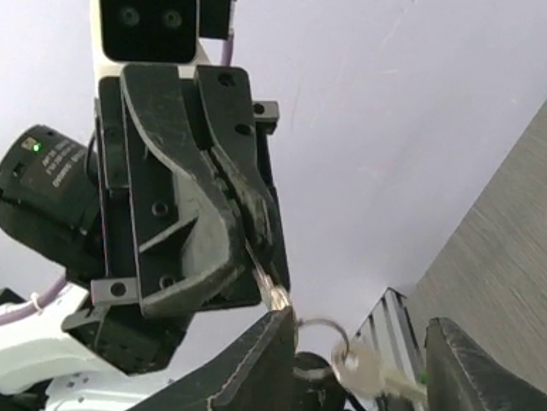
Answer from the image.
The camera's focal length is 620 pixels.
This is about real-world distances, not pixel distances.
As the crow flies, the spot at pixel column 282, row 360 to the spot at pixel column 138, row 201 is 136 mm.
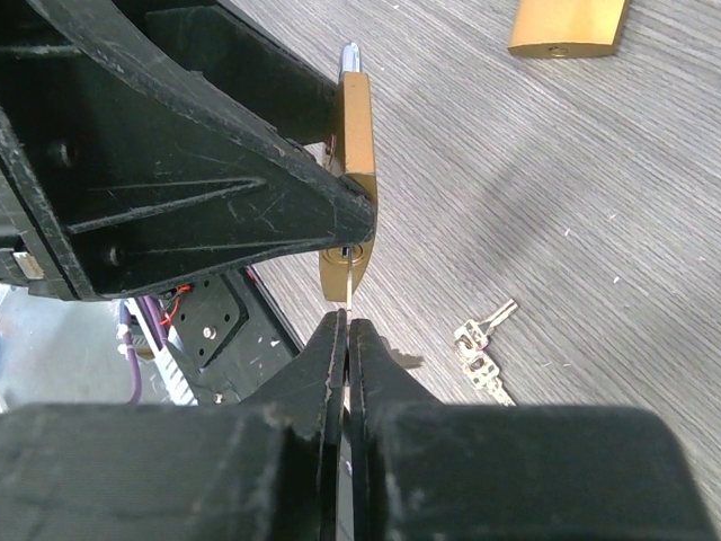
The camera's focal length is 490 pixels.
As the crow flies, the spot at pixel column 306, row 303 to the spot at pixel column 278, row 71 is 211 mm.
